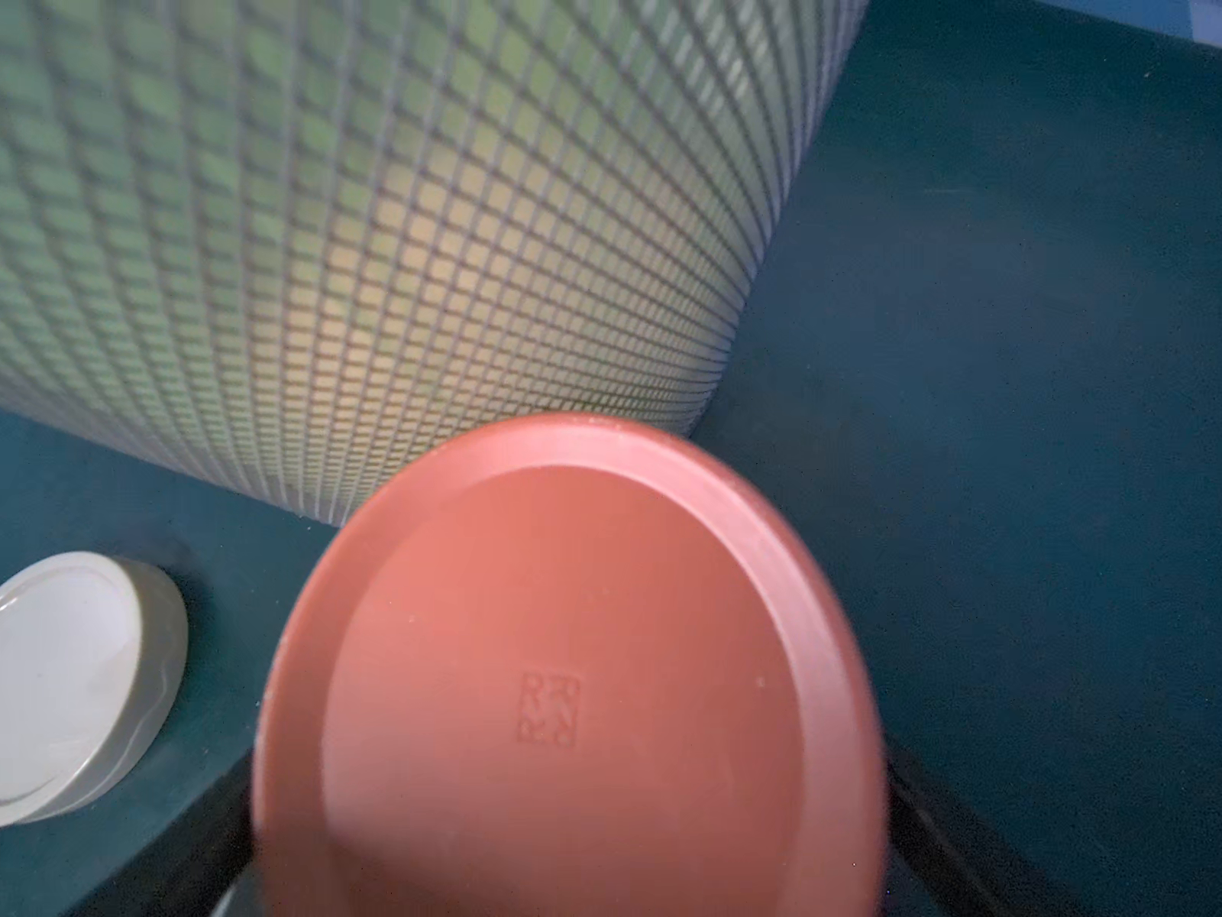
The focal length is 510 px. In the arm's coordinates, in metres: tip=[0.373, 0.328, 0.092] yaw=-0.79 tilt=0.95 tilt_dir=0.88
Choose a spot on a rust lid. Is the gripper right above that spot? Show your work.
Rust lid: pixel (570, 674)
Spot straight below the gripper: (560, 726)
Error right in the image ≈ 0.006 m
Error up in the image ≈ 0.006 m
Image right, in the arm's axes = (cos(yaw), sin(yaw)) = (cos(-0.79), sin(-0.79)) = (0.704, -0.710)
Image up, in the arm's axes = (-sin(yaw), cos(yaw)) = (0.710, 0.704)
Move = error right × image right + error up × image up = 0.006 × (0.704, -0.710) + 0.006 × (0.710, 0.704) = (0.008, 0.000) m
Target = tip + move = (0.373, 0.328) + (0.008, 0.000) = (0.381, 0.328) m
Distance to move = √(0.008² + 0.000²) = 0.008 m
Lined up (within 0.02 m)? 0.008 < 0.02, so yes
